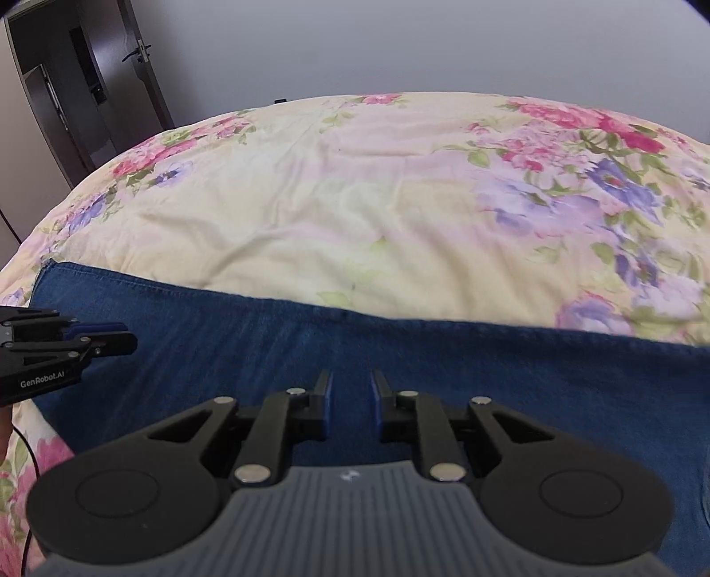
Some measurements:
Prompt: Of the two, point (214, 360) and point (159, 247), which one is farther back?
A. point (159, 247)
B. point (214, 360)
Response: A.

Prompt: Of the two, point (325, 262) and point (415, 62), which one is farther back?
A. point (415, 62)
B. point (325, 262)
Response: A.

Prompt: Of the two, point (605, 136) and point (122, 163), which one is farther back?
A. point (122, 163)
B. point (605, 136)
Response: A.

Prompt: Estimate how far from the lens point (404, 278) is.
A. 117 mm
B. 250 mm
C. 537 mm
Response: B.

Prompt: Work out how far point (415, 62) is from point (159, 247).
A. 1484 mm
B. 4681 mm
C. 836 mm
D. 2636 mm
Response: A.

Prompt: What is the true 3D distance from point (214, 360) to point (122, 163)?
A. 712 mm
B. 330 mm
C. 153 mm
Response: A.

